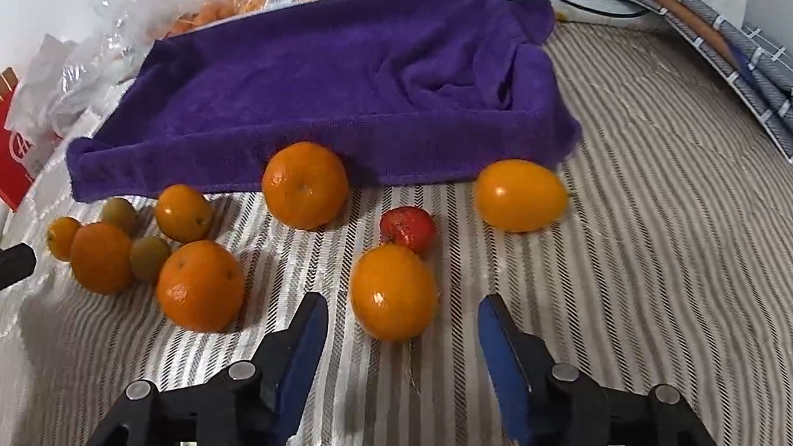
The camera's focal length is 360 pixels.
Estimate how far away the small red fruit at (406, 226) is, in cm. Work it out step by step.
Physical size: about 2.3 cm
Endpoints: (381, 217), (435, 237)
Size in pixels = sqrt((435 - 381)^2 + (237 - 217)^2) = 58 px
Depth = focal length * physical size / size in pixels = 360 * 2.3 / 58 = 14.3 cm
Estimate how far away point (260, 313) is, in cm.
14.7
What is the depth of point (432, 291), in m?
0.12
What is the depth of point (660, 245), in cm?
14.1
